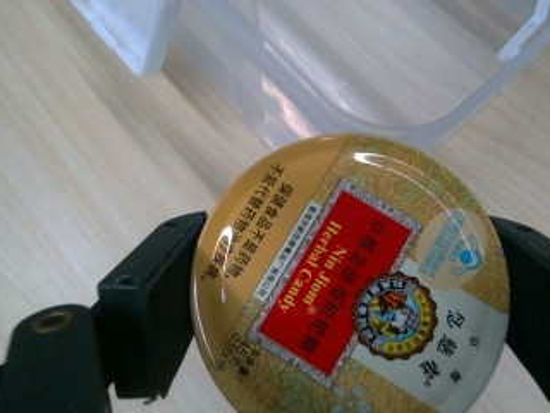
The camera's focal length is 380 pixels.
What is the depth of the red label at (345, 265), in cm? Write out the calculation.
Real size: about 3.3 cm
Edges: (294, 351), (378, 211)
Size in pixels = sqrt((378 - 294)^2 + (351 - 211)^2) = 163 px
Distance = focal length * real size / size in pixels = 380 * 3.3 / 163 = 7.7 cm
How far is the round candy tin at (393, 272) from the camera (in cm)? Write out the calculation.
Real size: about 6.5 cm
Edges: (195, 272), (506, 272)
Size in pixels = 506 - 195 = 311 px
Distance = focal length * real size / size in pixels = 380 * 6.5 / 311 = 7.9 cm
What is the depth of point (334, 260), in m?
0.077
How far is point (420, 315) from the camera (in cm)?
7.5
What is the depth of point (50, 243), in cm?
21.3
